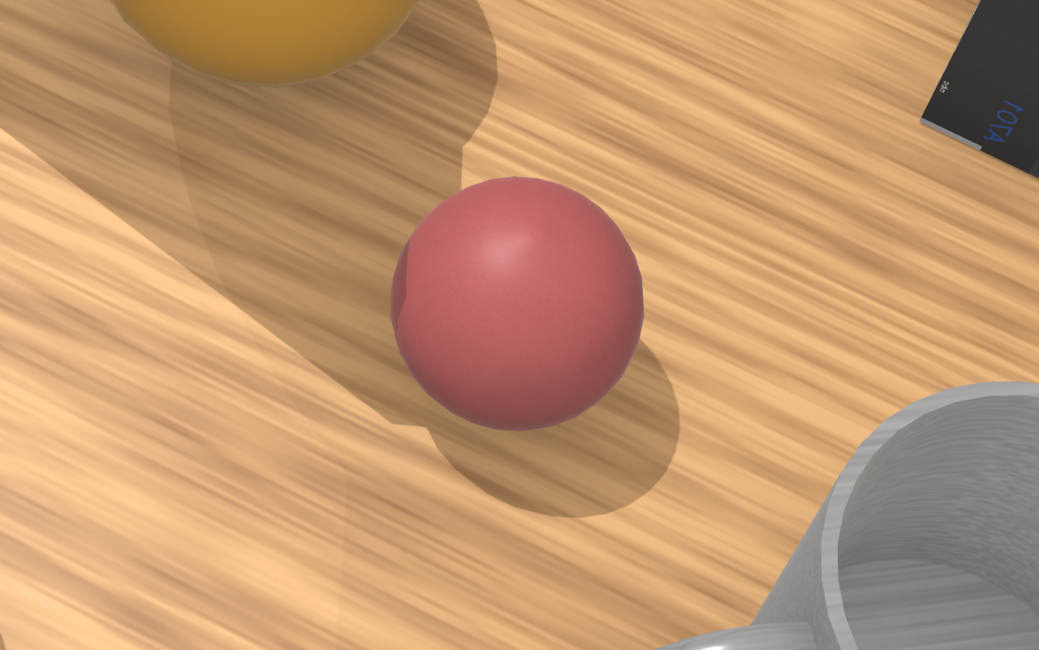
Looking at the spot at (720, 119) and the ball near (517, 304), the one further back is the spot at (720, 119).
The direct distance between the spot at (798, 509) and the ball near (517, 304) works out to 3 inches.
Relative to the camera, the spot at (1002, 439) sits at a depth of 16 inches.
